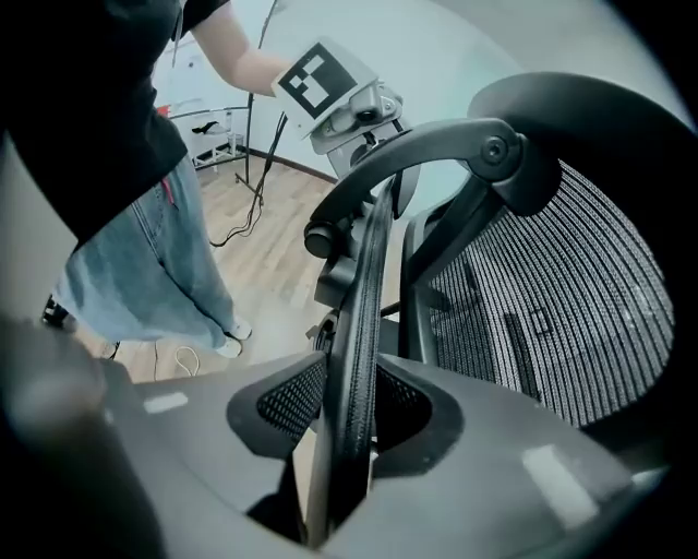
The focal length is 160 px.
> Which one is farther, camera-wise: pixel (223, 232) or pixel (217, 158)?
Options: pixel (217, 158) | pixel (223, 232)
pixel (217, 158)
> the depth at pixel (323, 263)?
Options: 695 millimetres | 1353 millimetres | 2633 millimetres
1353 millimetres
> Which is closer: pixel (209, 306), pixel (232, 261)?
Options: pixel (232, 261) | pixel (209, 306)
pixel (209, 306)
> Pixel (316, 159): less than 1000 millimetres from camera?
Options: Yes | No
No
> How far is pixel (223, 232) away from pixel (209, 306)?
Options: 519 millimetres | 956 millimetres
956 millimetres
> Measure how far pixel (316, 159) and pixel (217, 158) are from each other.
Options: 1389 millimetres | 781 millimetres
1389 millimetres
> Estimate depth: pixel (289, 298).
Options: 627 millimetres | 1915 millimetres | 1095 millimetres
1095 millimetres
